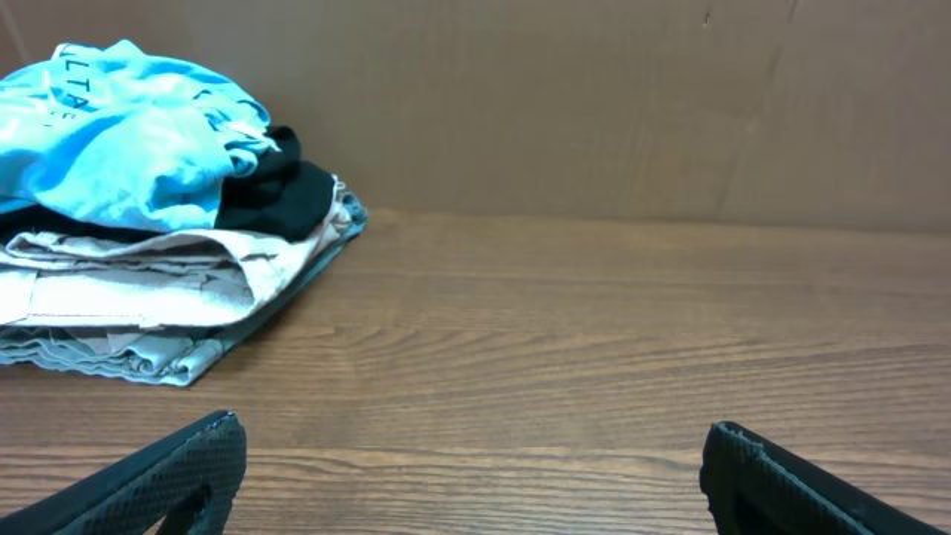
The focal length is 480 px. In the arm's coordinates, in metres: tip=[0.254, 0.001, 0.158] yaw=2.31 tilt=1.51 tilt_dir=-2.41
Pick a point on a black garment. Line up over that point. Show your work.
Black garment: at (275, 201)
Where the gripper would land: below the picture
Offset right in the picture: about -0.159 m
Offset up in the picture: about 0.307 m
Picture right, in the arm's axes = (cos(yaw), sin(yaw)) = (cos(2.31), sin(2.31)) = (-0.674, 0.739)
Picture up, in the arm's axes = (-sin(yaw), cos(yaw)) = (-0.739, -0.674)
Move = offset right * picture right + offset up * picture up = -0.159 * (-0.674, 0.739) + 0.307 * (-0.739, -0.674) = (-0.120, -0.324) m
Goal = tip + move = (0.254, 0.001) + (-0.120, -0.324) = (0.134, -0.323) m
Length of the move = sqrt((-0.120)^2 + (-0.324)^2) = 0.346 m
Already lined up (within 0.02 m)? 0.346 >= 0.02, so no
